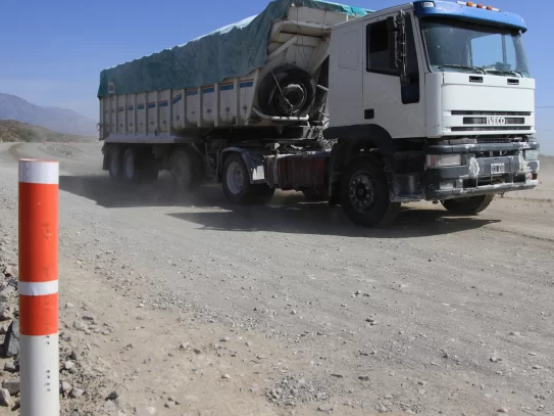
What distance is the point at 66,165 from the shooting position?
87.8 feet

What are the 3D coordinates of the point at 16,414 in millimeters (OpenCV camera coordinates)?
(-1438, 1139, 3253)

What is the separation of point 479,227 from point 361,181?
1.90 metres

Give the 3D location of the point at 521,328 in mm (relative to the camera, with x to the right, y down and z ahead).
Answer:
(1855, 912, 4356)

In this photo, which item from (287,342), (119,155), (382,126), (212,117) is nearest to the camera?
(287,342)

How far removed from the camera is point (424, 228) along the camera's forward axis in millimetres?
8829

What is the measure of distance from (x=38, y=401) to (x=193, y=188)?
12.7m

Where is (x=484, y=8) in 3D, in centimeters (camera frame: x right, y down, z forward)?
(299, -287, 830)

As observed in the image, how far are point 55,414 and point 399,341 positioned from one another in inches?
98.7

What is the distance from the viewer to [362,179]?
352 inches

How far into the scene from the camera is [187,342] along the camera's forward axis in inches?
163

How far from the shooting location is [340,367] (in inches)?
147

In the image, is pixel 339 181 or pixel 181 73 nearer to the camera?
pixel 339 181

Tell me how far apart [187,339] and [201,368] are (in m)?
0.52

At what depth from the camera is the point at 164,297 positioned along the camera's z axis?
5.28m

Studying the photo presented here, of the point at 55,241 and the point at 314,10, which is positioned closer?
the point at 55,241

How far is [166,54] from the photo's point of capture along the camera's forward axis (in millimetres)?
14703

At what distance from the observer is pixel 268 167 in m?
11.2

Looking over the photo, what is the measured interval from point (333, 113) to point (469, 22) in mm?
2471

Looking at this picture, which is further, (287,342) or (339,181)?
(339,181)

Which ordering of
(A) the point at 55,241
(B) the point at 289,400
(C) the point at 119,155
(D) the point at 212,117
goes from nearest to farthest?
(A) the point at 55,241
(B) the point at 289,400
(D) the point at 212,117
(C) the point at 119,155

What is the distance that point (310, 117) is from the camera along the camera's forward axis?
12.0 metres

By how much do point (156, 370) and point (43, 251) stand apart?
1620 millimetres
